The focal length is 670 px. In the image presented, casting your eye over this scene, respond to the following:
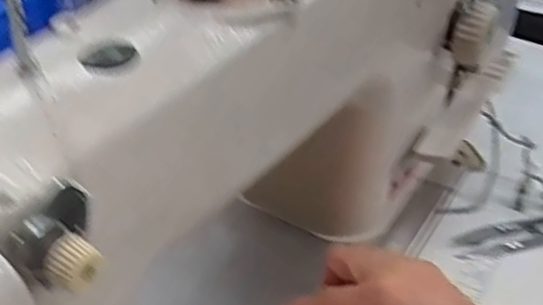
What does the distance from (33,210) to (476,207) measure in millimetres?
389

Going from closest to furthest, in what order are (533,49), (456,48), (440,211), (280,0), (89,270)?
(89,270) < (280,0) < (456,48) < (440,211) < (533,49)

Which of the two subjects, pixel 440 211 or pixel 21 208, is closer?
pixel 21 208

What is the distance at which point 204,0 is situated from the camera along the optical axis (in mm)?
281

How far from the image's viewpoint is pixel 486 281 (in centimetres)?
46.2

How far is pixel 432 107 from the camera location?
56.2cm

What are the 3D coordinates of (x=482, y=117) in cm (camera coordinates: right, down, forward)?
(16.4, -2.7, 52.4)

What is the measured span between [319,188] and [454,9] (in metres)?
0.174

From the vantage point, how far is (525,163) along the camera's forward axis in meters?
0.517

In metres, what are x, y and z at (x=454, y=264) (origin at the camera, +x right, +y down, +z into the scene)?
(0.128, 0.078, 0.466)

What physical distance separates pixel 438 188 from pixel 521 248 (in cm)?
7.7

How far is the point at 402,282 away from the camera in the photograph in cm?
38.3

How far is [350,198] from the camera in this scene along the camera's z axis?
0.553m

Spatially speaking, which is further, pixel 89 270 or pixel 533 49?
pixel 533 49

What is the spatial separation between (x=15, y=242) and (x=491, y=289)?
13.97 inches

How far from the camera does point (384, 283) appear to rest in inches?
14.81

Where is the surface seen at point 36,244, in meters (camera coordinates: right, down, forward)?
(-0.068, 0.027, 0.192)

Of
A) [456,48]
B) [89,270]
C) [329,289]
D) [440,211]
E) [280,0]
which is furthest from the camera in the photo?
[440,211]

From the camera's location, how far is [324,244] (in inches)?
18.75

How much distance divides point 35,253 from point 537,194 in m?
0.414

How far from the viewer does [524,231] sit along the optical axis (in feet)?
1.602

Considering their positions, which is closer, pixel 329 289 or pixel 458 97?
pixel 329 289

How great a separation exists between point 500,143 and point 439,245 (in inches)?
3.93
